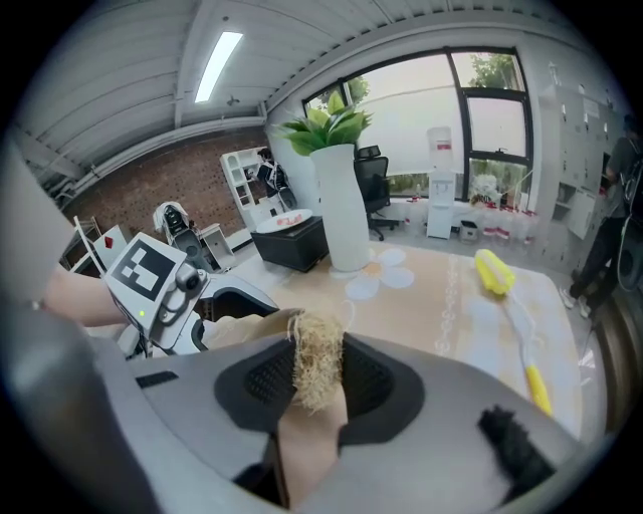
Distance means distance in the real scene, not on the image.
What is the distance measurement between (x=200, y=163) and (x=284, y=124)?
358.5 centimetres

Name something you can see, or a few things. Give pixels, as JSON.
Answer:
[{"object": "yellow brush", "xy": [510, 301]}, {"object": "straw-coloured loofah scrubber", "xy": [317, 362]}]

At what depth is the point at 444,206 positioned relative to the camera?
154.9 cm

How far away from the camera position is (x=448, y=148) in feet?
3.983

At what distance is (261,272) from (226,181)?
3483 mm

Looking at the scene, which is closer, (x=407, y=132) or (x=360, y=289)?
(x=360, y=289)

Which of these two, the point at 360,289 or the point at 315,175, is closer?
the point at 360,289

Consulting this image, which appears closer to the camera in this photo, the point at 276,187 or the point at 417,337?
the point at 417,337

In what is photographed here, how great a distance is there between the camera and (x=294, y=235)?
312 millimetres

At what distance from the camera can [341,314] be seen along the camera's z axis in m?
0.240

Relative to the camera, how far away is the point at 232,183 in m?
2.628

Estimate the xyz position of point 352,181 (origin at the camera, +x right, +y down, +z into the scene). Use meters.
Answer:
(0.049, -0.138, 0.249)

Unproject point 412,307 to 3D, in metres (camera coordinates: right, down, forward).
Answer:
(0.140, 0.078, 0.215)

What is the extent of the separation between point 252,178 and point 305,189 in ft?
4.094

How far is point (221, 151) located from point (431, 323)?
13.395 feet

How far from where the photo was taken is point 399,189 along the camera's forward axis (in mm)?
2337

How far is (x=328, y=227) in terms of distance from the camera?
0.948 feet

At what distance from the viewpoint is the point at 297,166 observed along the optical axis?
3167 millimetres
